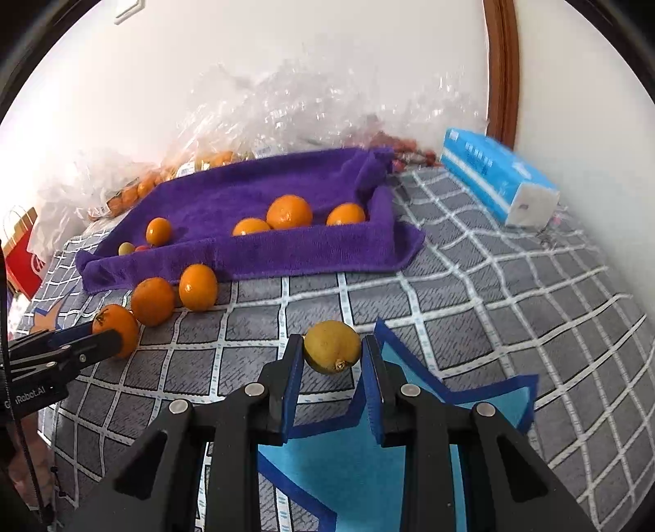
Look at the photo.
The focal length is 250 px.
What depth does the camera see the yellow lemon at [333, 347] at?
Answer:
about 10.6 cm
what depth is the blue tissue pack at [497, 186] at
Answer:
about 21.2 cm
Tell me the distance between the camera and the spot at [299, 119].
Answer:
about 31.3 cm
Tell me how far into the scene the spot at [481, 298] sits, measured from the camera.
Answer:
about 15.0 cm
